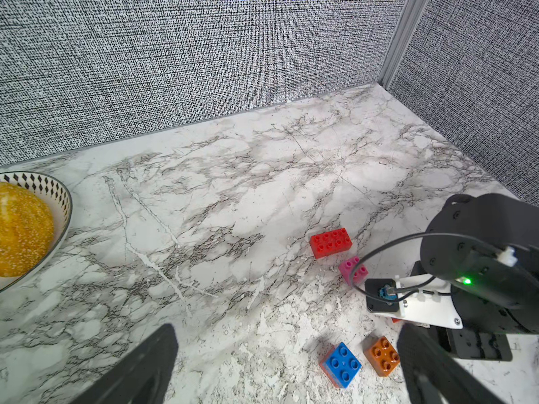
Say the robot moves its gripper 4cm forward in the direction it's pointing. Would the fingertips end up past where they'd be level with the blue brick near (342, 365)?
A) Yes
B) No
=> B
Moving the gripper left: does that take it toward the blue brick near (342, 365)?
A) No
B) Yes
=> A
Is the robot hand farther left than the orange brick near (382, 357)?
A) No
B) Yes
=> B
